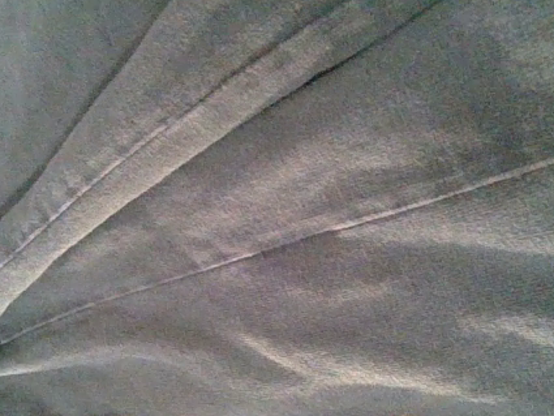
distance camera to the surface at 376,354:
162 mm
distance camera to the surface at 71,102:
182 mm
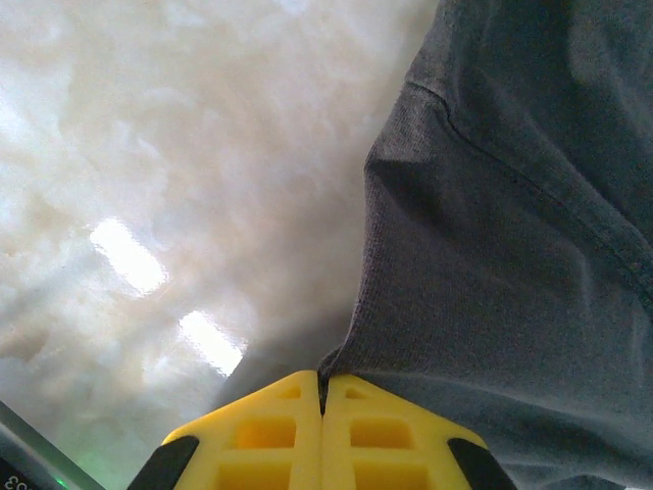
distance camera to the surface at 566,181:
155 mm
distance camera to the surface at 424,129:
144 mm
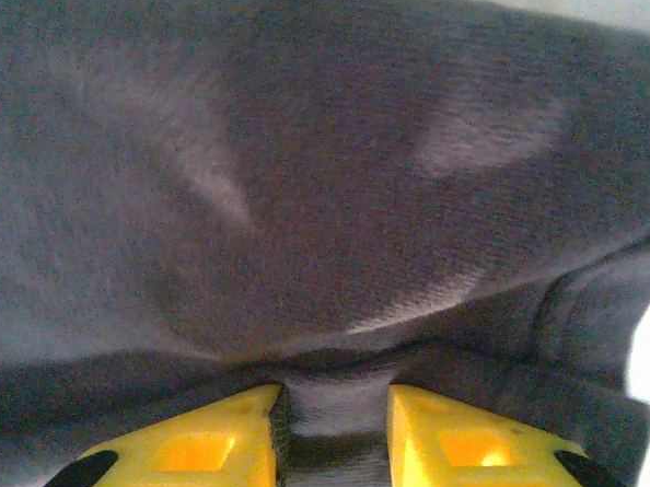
distance camera to the surface at 372,25:
63 mm
distance camera to the surface at 205,286:
81 mm
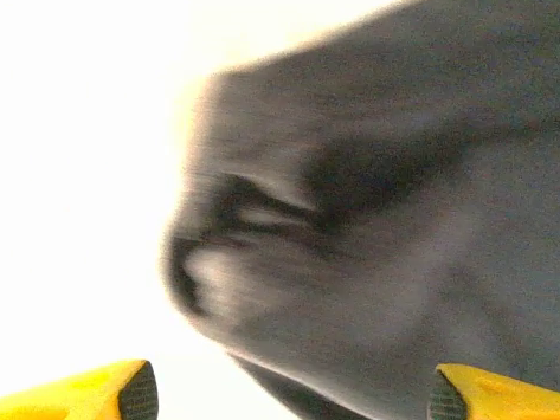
distance camera to the surface at 233,419:
160 mm
distance camera to the surface at 166,130:
125 mm
